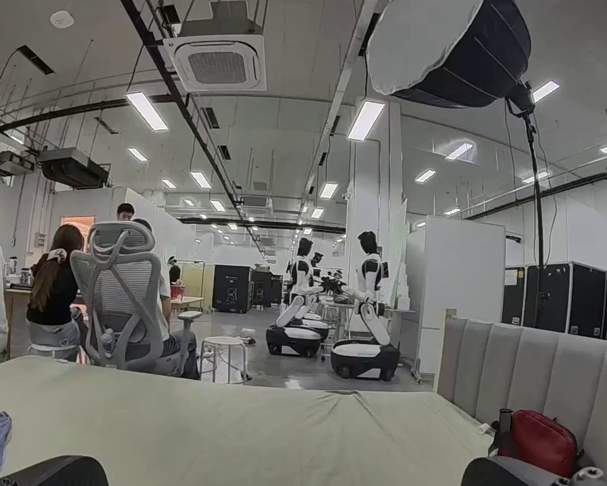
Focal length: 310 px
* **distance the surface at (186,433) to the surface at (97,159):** 8.00 m
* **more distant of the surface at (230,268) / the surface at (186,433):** The surface at (230,268)
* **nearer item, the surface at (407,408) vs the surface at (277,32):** The surface at (407,408)
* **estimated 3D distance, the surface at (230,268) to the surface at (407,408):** 6.76 m
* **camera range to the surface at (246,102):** 6.76 m
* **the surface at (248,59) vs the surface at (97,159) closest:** The surface at (248,59)
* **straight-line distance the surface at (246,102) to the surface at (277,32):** 2.39 m
